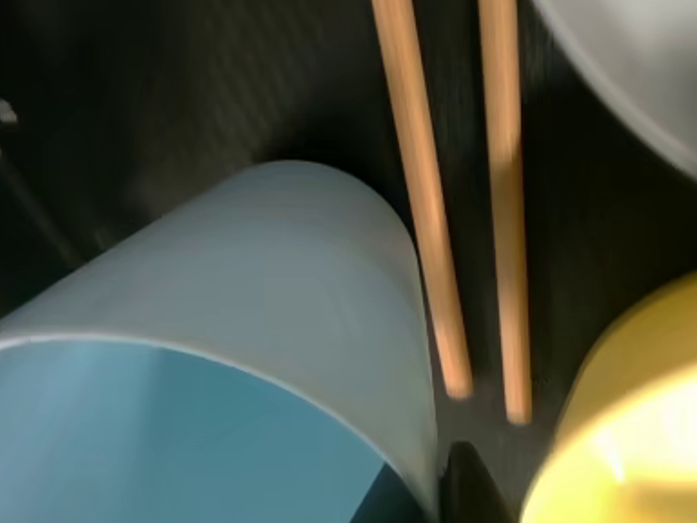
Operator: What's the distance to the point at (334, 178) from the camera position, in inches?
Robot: The point at (334, 178) appears at a camera distance of 5.6 inches.
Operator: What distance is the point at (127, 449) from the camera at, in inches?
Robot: The z-distance from the camera to the point at (127, 449) is 4.7 inches.
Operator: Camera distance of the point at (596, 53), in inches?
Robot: The image puts the point at (596, 53) at a depth of 4.4 inches.
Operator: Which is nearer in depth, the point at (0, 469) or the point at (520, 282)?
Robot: Comparing the point at (0, 469) with the point at (520, 282), the nearer to the camera is the point at (0, 469).
